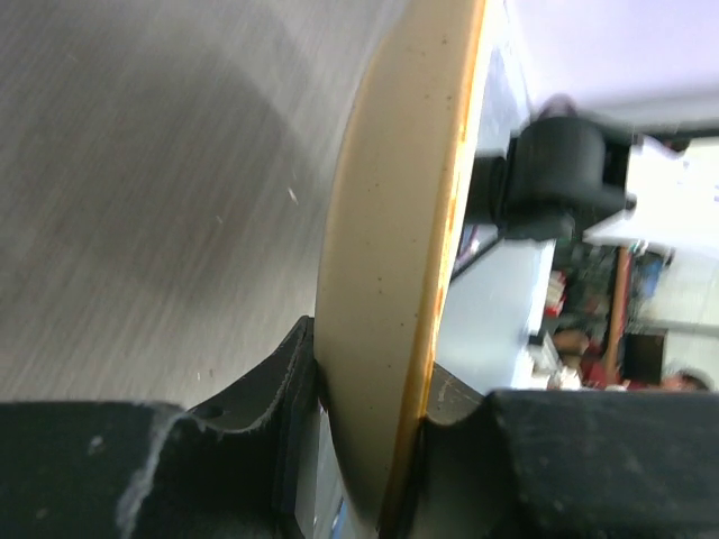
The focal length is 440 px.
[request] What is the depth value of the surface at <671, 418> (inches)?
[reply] 1.3 in
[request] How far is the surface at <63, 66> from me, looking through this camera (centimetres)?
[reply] 15.5 cm
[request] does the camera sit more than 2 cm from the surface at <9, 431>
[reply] yes
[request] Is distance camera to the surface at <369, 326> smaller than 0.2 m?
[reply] yes
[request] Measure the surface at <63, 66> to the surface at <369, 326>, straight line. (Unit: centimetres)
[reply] 15.5 cm
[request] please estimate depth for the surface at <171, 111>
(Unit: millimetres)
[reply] 190 mm
